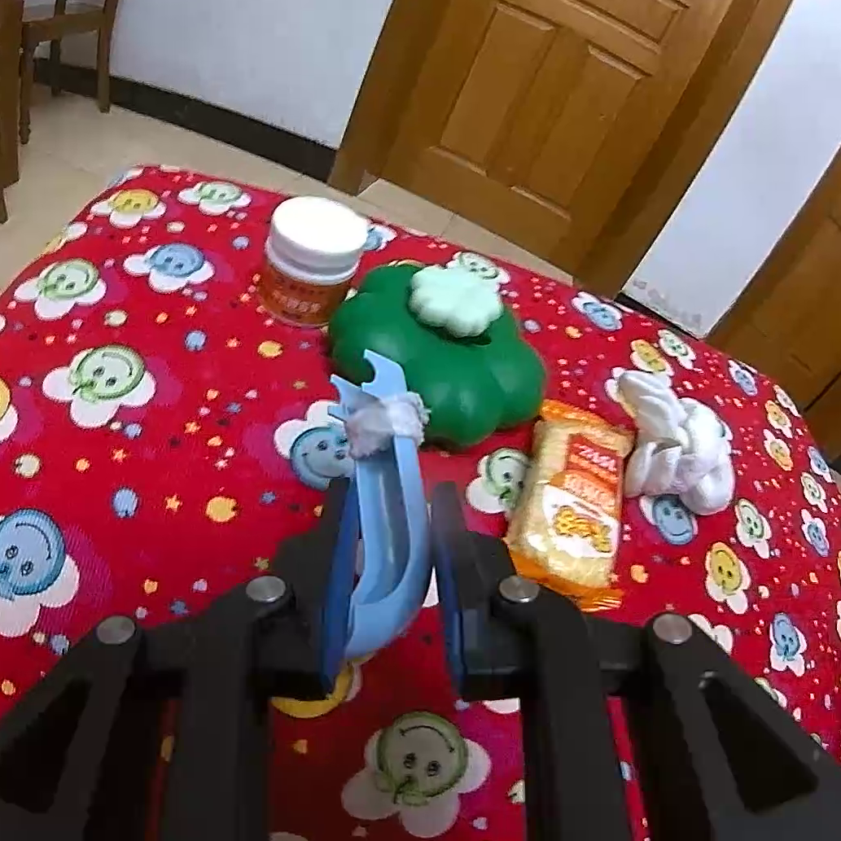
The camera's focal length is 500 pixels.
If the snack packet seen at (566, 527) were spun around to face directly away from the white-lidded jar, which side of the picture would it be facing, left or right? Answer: Right
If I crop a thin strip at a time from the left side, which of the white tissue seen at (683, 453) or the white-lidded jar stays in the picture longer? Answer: The white tissue
